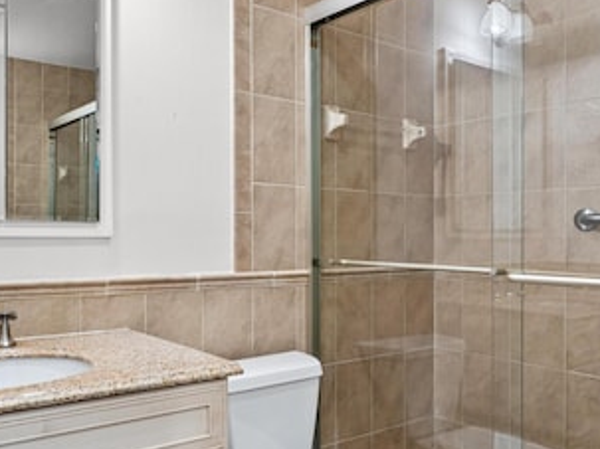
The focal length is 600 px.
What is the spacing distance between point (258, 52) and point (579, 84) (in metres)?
0.99

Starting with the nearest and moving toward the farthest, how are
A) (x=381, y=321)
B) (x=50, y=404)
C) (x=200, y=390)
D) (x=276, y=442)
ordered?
1. (x=50, y=404)
2. (x=200, y=390)
3. (x=276, y=442)
4. (x=381, y=321)

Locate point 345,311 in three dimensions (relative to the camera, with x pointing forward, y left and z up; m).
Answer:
(2.17, -0.15, -0.31)

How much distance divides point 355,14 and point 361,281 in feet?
3.04

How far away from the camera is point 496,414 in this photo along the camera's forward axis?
1.93 m

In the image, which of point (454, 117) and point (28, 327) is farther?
point (454, 117)

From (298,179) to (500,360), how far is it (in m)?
0.87

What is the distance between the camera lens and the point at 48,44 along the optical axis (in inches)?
61.5

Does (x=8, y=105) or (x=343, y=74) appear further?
(x=343, y=74)

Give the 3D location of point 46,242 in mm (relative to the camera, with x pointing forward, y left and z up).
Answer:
(1557, 693, -49)

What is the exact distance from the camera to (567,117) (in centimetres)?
193

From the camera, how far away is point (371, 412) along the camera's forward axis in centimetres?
216

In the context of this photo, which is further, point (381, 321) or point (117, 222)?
point (381, 321)

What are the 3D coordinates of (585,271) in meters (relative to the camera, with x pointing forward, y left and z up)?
(1.92, -0.84, -0.14)

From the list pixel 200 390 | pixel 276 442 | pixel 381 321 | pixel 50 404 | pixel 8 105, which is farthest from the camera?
pixel 381 321

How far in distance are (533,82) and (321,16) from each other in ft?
2.41

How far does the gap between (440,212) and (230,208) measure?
2.27 ft

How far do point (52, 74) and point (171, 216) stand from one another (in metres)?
0.54

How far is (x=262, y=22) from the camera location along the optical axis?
6.73ft

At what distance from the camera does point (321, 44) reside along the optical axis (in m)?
2.19

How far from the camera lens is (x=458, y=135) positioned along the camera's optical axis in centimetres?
199

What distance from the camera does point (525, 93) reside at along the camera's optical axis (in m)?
1.89

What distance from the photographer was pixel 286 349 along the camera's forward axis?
2.09 metres
